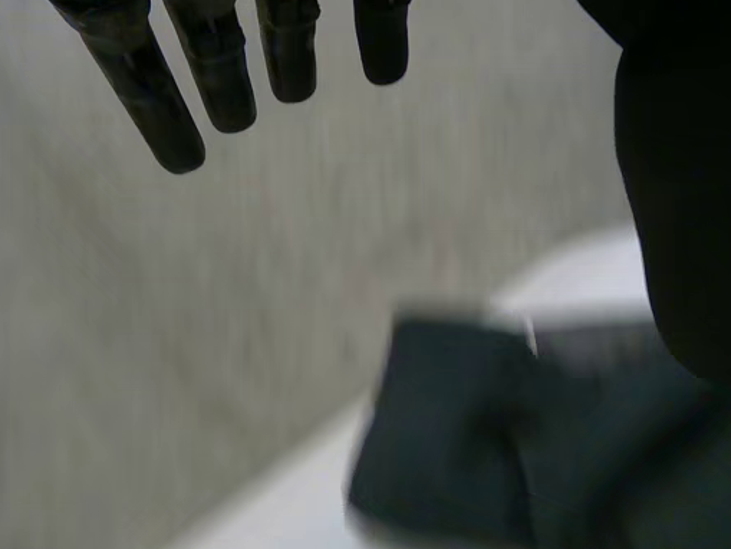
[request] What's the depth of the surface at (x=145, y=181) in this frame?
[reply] ~68.4 centimeters.
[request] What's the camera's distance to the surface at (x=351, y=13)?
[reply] ~84.2 centimeters.
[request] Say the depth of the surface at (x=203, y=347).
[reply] ~68.6 centimeters.
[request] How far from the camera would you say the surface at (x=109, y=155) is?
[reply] ~67.0 centimeters.
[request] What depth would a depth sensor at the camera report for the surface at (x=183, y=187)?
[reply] ~70.2 centimeters.
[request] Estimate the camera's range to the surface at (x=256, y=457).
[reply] ~69.4 centimeters.
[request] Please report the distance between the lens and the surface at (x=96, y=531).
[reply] ~61.1 centimeters.
